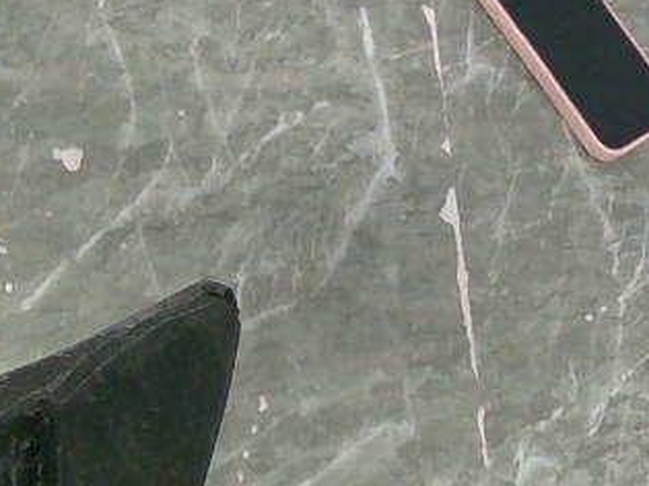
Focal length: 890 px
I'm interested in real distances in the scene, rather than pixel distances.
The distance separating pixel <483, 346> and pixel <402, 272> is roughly five centimetres.
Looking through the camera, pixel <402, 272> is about forty-four centimetres away.
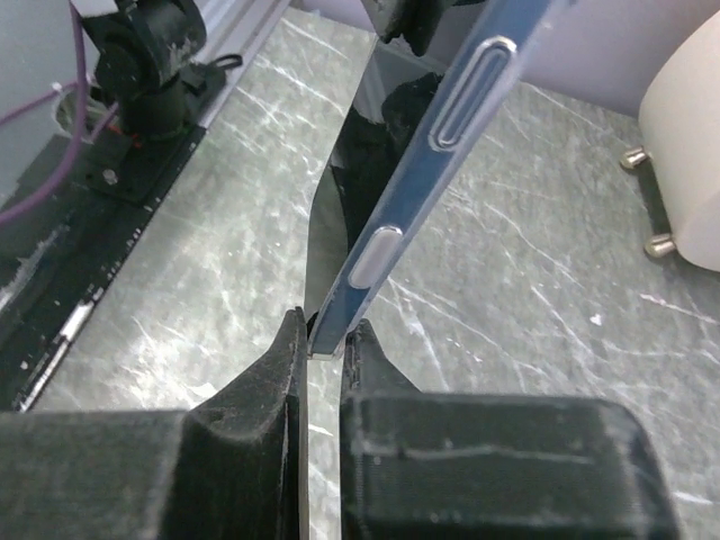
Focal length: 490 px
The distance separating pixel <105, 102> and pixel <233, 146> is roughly twelve centimetres.
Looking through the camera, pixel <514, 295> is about forty-seven centimetres away.
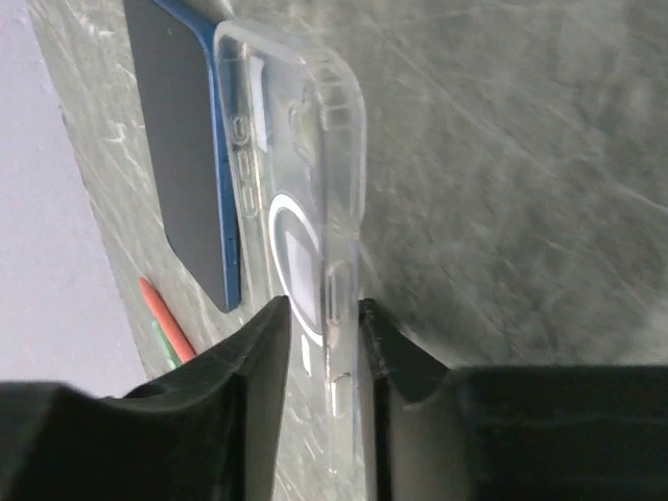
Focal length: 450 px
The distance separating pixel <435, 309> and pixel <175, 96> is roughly thirteen centimetres.
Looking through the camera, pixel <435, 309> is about thirteen centimetres away.
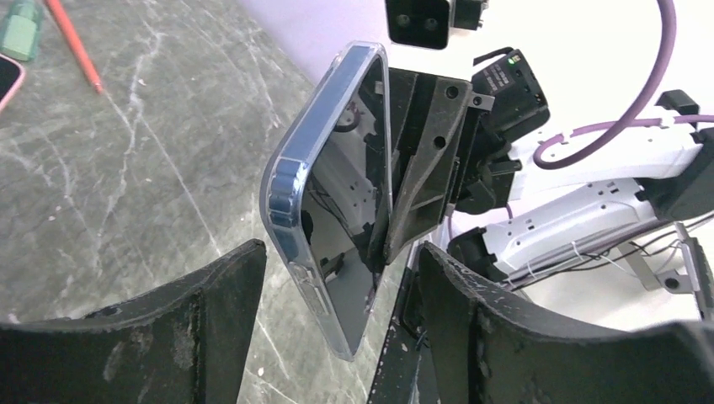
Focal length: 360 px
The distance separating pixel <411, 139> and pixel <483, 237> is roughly thirty-four centimetres.
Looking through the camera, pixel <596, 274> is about one hundred three centimetres away.
